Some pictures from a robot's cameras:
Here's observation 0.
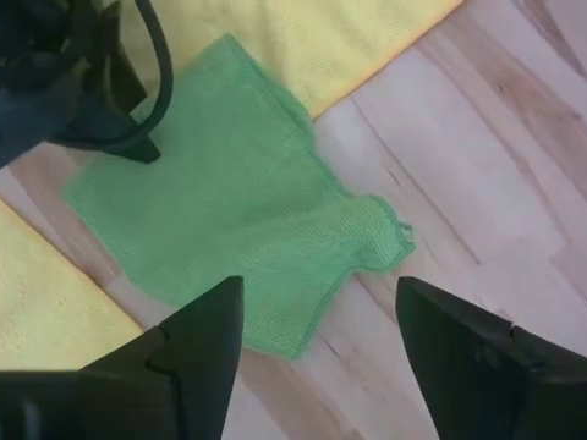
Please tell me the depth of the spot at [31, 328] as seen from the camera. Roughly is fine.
12 inches
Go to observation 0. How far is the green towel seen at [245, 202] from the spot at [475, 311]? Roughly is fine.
8 inches
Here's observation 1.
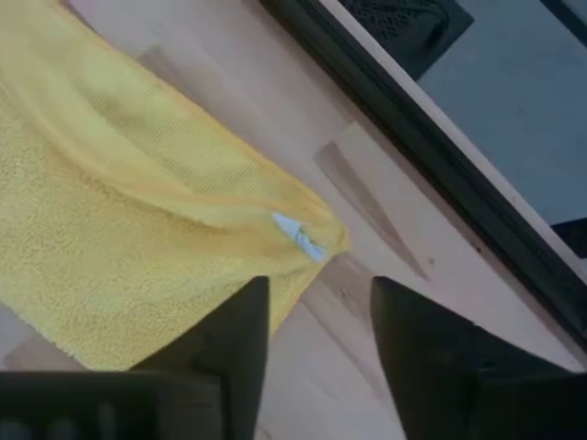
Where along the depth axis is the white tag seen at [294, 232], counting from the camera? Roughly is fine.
9 inches
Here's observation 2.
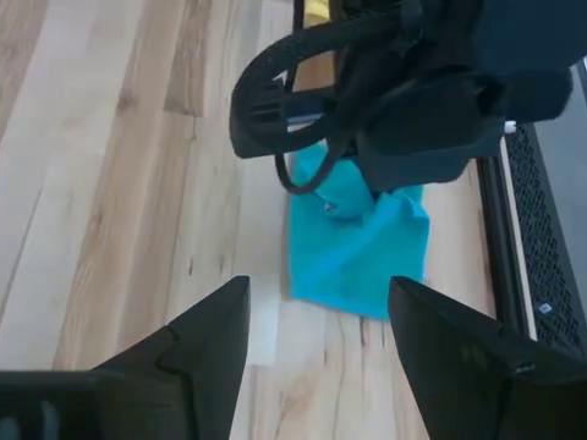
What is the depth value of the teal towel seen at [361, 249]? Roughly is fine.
15 inches
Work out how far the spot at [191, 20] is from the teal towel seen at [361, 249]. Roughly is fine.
12 inches
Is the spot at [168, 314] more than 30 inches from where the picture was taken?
no
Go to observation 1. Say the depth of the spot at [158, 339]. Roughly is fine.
8 inches
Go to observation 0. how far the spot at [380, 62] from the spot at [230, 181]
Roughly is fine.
5 inches
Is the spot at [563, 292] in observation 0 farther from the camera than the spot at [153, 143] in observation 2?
no
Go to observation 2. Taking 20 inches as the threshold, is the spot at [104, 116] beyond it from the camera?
no
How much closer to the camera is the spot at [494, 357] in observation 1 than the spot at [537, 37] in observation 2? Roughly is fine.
2 inches
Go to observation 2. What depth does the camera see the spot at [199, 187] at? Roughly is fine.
15 inches
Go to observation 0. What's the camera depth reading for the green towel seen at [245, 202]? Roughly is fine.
11 inches
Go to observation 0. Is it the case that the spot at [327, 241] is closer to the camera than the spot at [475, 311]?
no
